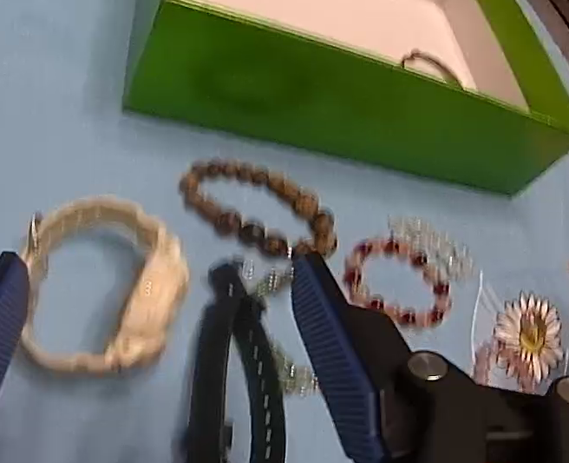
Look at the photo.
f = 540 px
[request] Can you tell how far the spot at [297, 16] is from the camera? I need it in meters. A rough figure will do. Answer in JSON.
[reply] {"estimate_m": 0.33}
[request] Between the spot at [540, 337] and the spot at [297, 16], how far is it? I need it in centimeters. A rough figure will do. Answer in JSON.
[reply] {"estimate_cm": 26}
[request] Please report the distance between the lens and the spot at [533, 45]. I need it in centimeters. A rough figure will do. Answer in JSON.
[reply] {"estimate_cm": 34}
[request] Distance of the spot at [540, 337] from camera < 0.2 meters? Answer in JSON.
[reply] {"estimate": false}
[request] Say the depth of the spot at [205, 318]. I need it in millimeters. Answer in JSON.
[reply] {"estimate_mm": 210}
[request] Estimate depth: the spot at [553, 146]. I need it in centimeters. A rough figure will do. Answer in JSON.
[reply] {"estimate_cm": 30}
